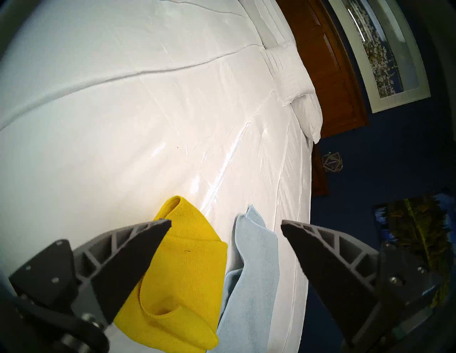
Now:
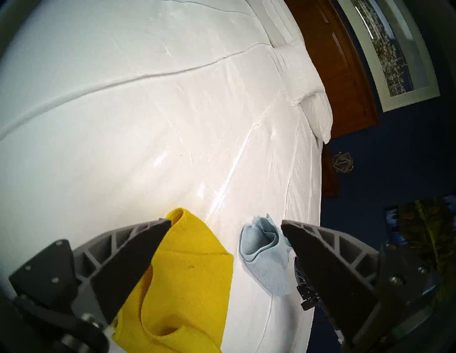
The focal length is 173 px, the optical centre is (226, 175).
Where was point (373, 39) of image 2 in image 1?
[364, 41]
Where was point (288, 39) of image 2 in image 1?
[280, 41]
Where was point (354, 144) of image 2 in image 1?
[343, 144]
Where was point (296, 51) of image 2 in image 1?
[287, 53]
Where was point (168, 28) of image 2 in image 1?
[164, 27]
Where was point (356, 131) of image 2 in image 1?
[345, 131]
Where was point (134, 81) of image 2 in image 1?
[134, 76]
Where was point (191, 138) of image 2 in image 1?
[186, 131]
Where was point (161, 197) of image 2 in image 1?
[159, 185]
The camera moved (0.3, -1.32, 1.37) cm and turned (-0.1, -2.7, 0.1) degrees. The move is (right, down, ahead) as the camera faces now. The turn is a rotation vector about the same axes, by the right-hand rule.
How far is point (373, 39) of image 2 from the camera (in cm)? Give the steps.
In image 1: (364, 41)
Lens distortion: too large to triangulate
Estimated depth ≈ 112.1 cm
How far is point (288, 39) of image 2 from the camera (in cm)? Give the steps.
In image 1: (280, 41)
Lens distortion: too large to triangulate
Estimated depth ≈ 96.6 cm
